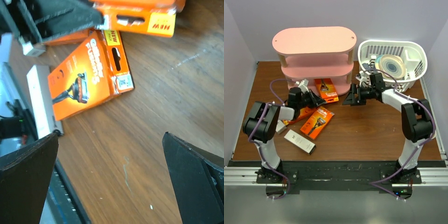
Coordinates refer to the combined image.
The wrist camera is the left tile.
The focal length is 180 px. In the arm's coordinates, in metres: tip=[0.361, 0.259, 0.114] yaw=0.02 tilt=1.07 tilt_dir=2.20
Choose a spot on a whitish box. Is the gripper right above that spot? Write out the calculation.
Whitish box: pixel (43, 100)
Where the gripper would land: (171, 125)
Offset right in the picture ≈ -0.283 m
Offset up in the picture ≈ 0.031 m
Picture right, in the arm's axes = (cos(yaw), sin(yaw)) = (cos(0.02), sin(0.02)) = (1.000, 0.020)
Picture up, in the arm's axes = (-sin(yaw), cos(yaw)) = (-0.020, 1.000)
Move = offset right * picture right + offset up * picture up = -0.283 * (1.000, 0.020) + 0.031 * (-0.020, 1.000) = (-0.284, 0.025) m
Target = tip + move = (0.361, 0.259) + (-0.284, 0.025) = (0.077, 0.284) m
Distance to move = sqrt((-0.284)^2 + 0.025^2) = 0.285 m
Lined up (within 0.02 m)? 0.285 >= 0.02, so no
